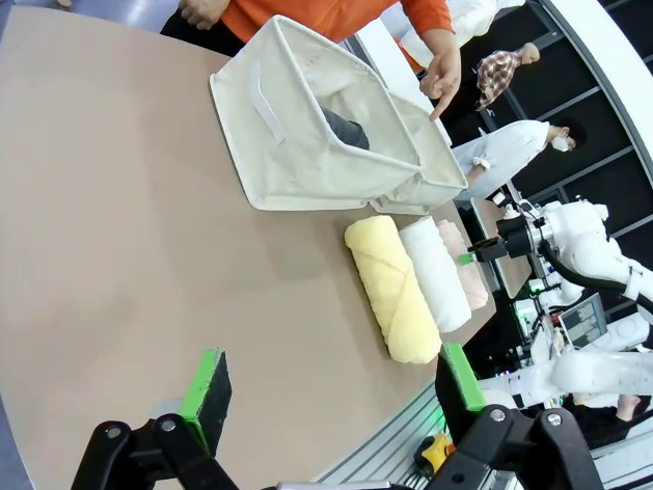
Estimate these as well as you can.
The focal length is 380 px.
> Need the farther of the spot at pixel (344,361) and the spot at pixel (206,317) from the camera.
the spot at pixel (344,361)
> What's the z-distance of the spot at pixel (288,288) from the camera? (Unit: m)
0.442 m
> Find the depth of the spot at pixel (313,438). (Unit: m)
0.369 m
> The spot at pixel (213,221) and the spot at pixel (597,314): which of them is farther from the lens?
the spot at pixel (597,314)
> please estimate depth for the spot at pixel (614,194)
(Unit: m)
3.511 m
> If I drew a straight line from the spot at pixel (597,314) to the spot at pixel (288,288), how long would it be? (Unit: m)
3.092 m
